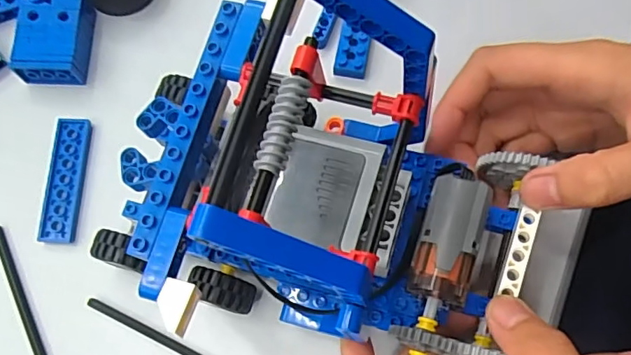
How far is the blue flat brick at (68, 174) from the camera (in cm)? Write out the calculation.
Endpoints: (76, 119), (54, 244)
Physical span ≈ 6.3 cm
Apparent span = √((76 - 54)² + (244 - 119)²) = 127 px
Focal length ≈ 520 px
Distance from the camera = focal length · physical span / apparent span = 520 · 6.3 / 127 = 25.8 cm
